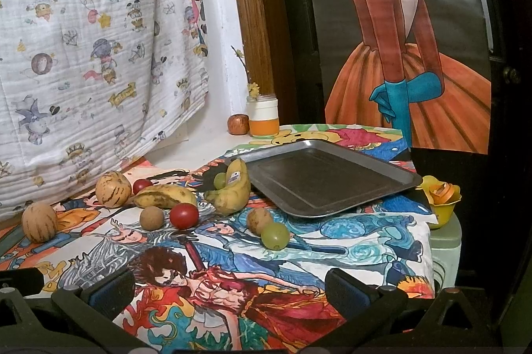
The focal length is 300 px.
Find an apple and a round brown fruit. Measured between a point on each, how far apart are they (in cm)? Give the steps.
Apple: at (238, 124), depth ≈ 79.1 cm
Round brown fruit: at (152, 218), depth ≈ 31.9 cm
Gap in the image plane ≈ 25.5 cm
Depth gap = 79.1 - 31.9 = 47.2 cm
Distance = sqrt(gap in the image plane^2 + depth gap^2) = sqrt(25.5^2 + 47.2^2) = 53.6 cm
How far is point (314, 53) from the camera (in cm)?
87.4
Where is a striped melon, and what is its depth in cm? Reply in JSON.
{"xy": [39, 222], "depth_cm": 30.9}
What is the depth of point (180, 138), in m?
0.687
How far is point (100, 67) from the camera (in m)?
0.432
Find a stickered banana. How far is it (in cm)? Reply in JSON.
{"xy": [232, 188], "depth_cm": 32.7}
